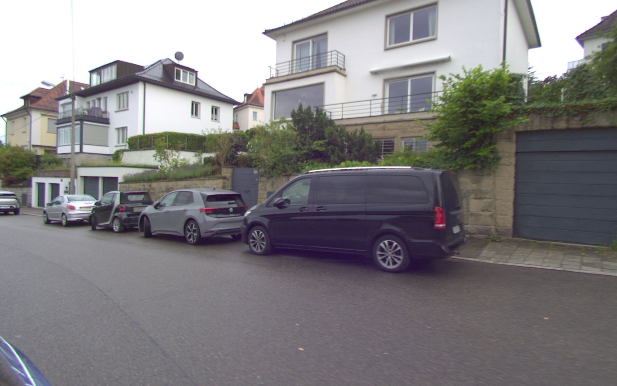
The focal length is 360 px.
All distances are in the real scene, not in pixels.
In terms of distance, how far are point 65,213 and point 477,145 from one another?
1643 centimetres

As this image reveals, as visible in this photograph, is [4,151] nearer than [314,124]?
No

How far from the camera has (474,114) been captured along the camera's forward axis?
9.46 metres

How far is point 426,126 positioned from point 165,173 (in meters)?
14.7

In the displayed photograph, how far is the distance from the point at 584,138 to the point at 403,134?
21.7 ft

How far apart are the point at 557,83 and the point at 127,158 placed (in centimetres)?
2691

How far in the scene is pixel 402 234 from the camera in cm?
643

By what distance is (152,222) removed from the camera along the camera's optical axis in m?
11.3

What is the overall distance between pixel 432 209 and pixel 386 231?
3.34 feet

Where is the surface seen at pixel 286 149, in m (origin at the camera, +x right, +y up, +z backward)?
(-0.84, 1.59, -13.49)

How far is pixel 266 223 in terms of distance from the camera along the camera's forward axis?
813cm

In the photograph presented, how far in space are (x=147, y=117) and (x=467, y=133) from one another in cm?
2996

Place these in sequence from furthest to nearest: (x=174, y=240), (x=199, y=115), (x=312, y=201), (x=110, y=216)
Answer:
(x=199, y=115) > (x=110, y=216) > (x=174, y=240) > (x=312, y=201)

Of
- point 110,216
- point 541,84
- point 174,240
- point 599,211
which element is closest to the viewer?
point 599,211

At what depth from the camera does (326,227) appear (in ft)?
23.5

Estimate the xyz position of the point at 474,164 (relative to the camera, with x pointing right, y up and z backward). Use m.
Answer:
(4.38, 0.74, -9.53)

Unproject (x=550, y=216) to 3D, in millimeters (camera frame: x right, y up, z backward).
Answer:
(6035, -556, -9036)

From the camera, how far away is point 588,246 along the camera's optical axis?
805 cm

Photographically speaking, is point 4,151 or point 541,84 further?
point 4,151

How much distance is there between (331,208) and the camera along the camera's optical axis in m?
7.13

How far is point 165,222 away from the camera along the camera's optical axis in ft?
35.6

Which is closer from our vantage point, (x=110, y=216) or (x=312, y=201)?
(x=312, y=201)

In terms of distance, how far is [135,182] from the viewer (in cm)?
2068
